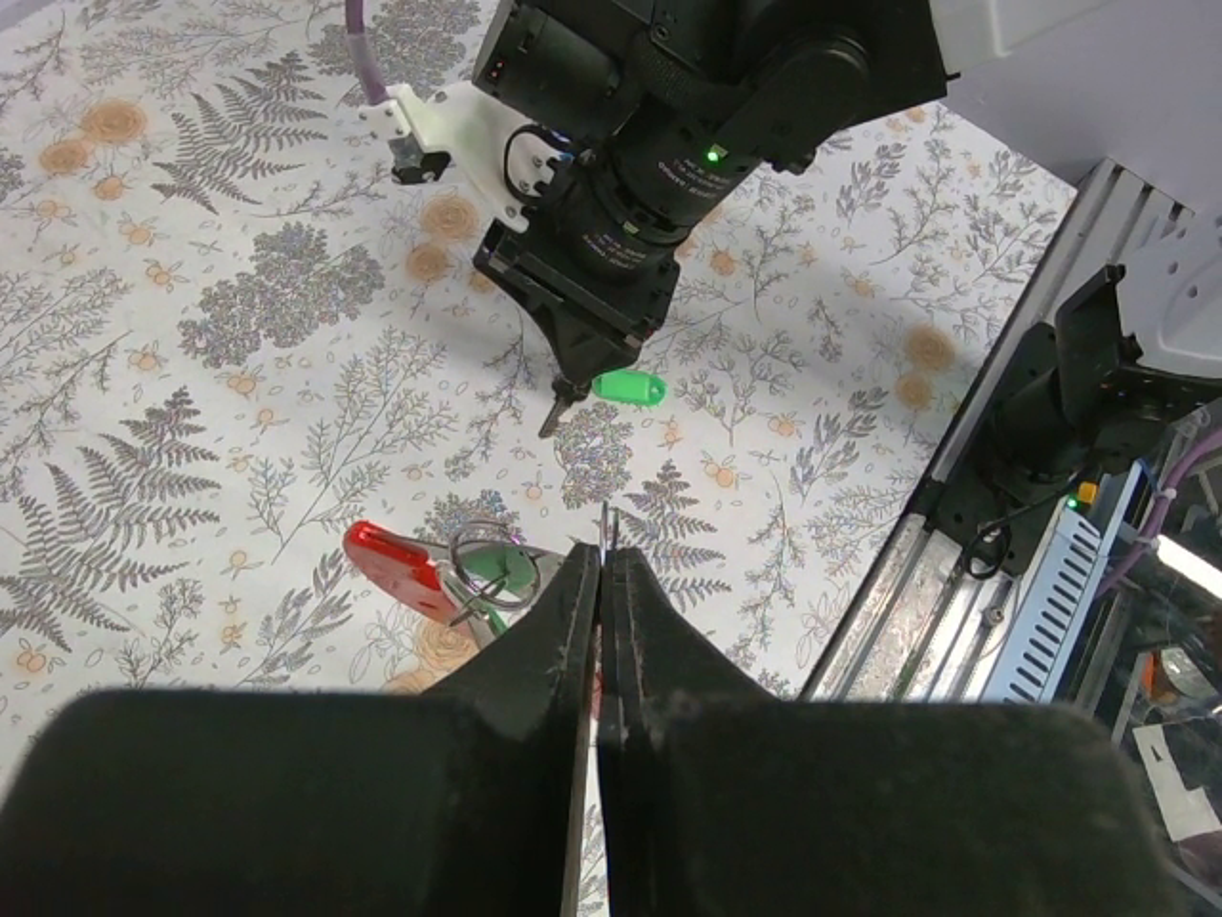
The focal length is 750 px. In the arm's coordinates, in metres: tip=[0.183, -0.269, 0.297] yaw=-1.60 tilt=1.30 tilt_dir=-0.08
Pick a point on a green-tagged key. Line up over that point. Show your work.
Green-tagged key: at (631, 386)
Going straight down, the gripper lands at: (519, 712)
Error right in the image: about 0.062 m
Error up in the image: about 0.201 m
Image right, in the arm's axes = (cos(yaw), sin(yaw)) = (cos(-1.60), sin(-1.60)) = (-0.029, -1.000)
Image up, in the arm's axes = (-sin(yaw), cos(yaw)) = (1.000, -0.029)
Move = error right * image right + error up * image up = 0.062 * (-0.029, -1.000) + 0.201 * (1.000, -0.029) = (0.199, -0.068) m
New position = tip + move = (0.183, -0.269) + (0.199, -0.068) = (0.382, -0.337) m
Length of the move = sqrt(0.199^2 + (-0.068)^2) = 0.210 m
Lined up already (within 0.02 m)? 0.210 >= 0.02, so no
